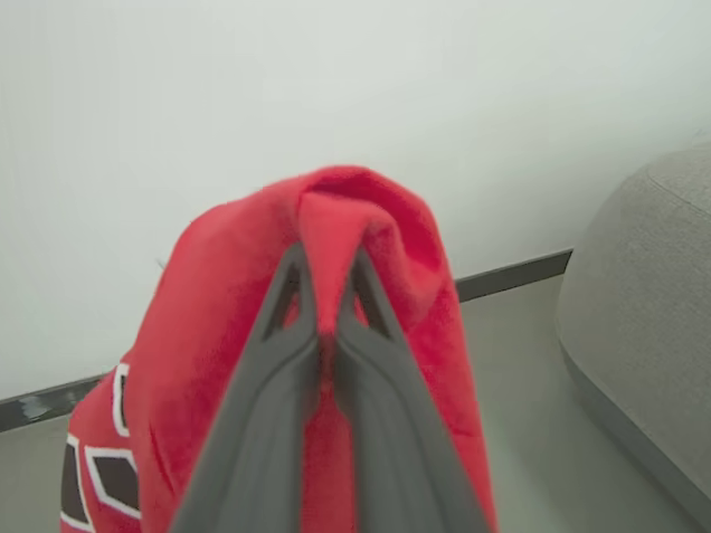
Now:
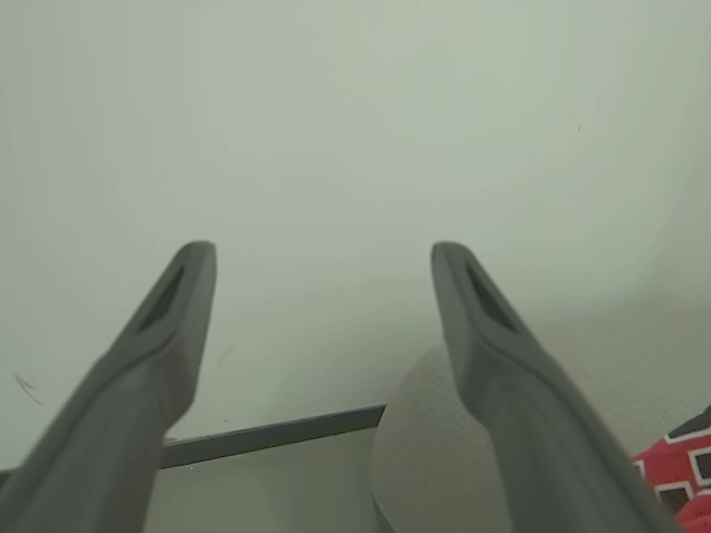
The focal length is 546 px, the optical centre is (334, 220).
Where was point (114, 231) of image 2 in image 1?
[220, 89]
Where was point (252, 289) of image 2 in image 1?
[387, 137]
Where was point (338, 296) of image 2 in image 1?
[489, 132]
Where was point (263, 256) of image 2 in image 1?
[395, 94]
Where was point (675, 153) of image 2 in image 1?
out of view
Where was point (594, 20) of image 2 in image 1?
out of view
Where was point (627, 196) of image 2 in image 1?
out of view
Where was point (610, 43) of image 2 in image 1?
out of view
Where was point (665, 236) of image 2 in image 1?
out of view
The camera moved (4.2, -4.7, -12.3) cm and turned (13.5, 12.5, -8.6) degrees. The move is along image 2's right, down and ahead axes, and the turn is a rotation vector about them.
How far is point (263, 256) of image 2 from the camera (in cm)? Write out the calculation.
Same point in image 1: (395, 94)
Lens distortion: small
Corrected for the turn = (395, 94) rotated by (-13.5, -12.5, 8.6) degrees = (283, 226)
Parallax in y = 226 - 256 = -30 px
Pixels from centre = 226 - 220 = 6 px
Depth = (focal length * move down - pixels from centre * move ahead) / parallax = (546 * (-4.7) - 6 * (-12.3)) / (-30) = (-2566.2 - (-73.8)) / (-30) = -2492.4 / (-30) = 83.1 cm
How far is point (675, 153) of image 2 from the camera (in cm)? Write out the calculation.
Same point in image 1: out of view, so can't triangulate
Estimated depth ≈ 115.9 cm
